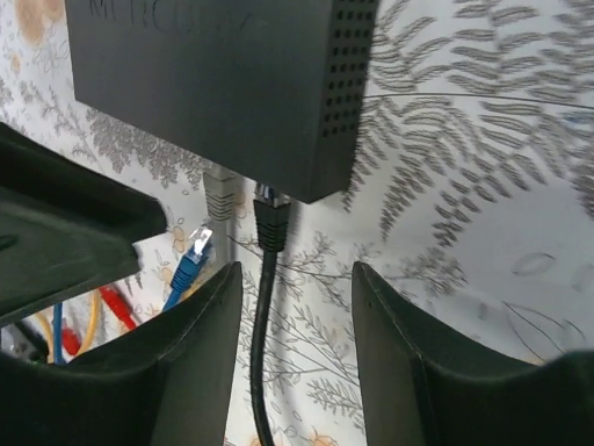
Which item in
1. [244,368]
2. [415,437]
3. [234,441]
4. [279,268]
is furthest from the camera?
[234,441]

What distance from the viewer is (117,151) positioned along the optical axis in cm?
27.5

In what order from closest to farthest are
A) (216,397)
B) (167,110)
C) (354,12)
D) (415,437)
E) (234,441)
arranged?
(415,437) < (216,397) < (354,12) < (167,110) < (234,441)

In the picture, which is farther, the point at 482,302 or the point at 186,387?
the point at 482,302

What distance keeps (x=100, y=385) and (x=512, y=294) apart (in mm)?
130

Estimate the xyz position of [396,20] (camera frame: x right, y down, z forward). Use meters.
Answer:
(0.031, -0.063, 0.139)

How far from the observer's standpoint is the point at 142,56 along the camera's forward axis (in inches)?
7.42

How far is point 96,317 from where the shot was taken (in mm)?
363

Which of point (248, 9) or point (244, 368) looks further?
point (244, 368)

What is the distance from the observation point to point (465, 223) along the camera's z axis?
14.4cm

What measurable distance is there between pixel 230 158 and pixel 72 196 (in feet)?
0.201

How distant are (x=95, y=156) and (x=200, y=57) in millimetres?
161

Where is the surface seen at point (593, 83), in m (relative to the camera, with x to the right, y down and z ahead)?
(0.074, -0.035, 0.111)

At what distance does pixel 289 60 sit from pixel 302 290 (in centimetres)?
10.3

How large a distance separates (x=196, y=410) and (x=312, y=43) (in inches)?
4.00

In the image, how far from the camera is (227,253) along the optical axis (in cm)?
23.2

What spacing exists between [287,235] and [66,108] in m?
0.199

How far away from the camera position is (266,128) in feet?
0.511

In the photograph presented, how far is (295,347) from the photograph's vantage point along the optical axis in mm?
220

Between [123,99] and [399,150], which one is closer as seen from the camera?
[399,150]

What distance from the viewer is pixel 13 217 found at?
0.435ft

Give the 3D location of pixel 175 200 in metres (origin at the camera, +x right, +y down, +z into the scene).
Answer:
(-0.066, -0.012, 0.249)

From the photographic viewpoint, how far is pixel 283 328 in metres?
0.220
